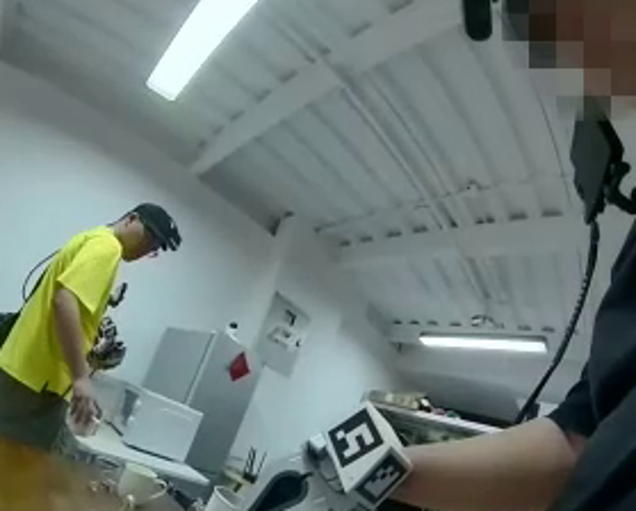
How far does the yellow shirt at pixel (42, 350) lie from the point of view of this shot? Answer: approximately 0.785 metres
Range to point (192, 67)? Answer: approximately 1.648 metres
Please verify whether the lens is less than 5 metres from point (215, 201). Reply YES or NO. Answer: YES
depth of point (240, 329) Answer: approximately 2.765 metres
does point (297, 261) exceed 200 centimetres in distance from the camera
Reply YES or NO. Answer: YES
